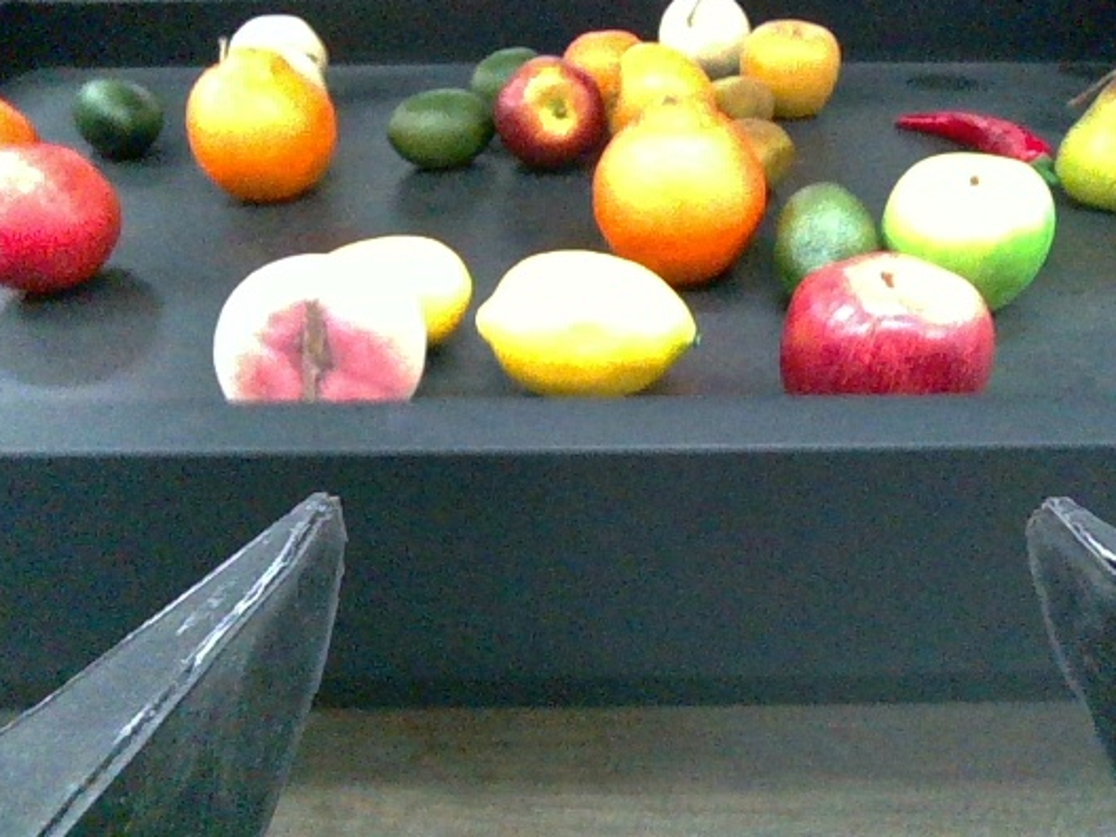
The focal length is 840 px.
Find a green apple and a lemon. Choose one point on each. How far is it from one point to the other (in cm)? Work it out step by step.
Green apple: pixel (969, 227), depth ≈ 40.7 cm
Lemon: pixel (584, 322), depth ≈ 32.9 cm
Difference in the image plane ≈ 19.0 cm
Depth difference = 40.7 − 32.9 = 7.8 cm
Distance = √(difference in the image plane² + depth difference²) = √(19.0² + 7.8²) = 20.5 cm
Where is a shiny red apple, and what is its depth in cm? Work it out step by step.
Pixel: (886, 326)
Edges: (785, 323), (992, 323)
Size in the image = 992 − 785 = 207 px
Real size ≈ 7.7 cm
Distance = focal length × real size ÷ size in the image = 840 × 7.7 ÷ 207 = 31.2 cm
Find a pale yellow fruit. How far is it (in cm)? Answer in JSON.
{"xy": [421, 271], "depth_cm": 38.5}
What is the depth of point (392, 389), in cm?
32.8
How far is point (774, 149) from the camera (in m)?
0.550
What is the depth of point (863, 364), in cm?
30.1
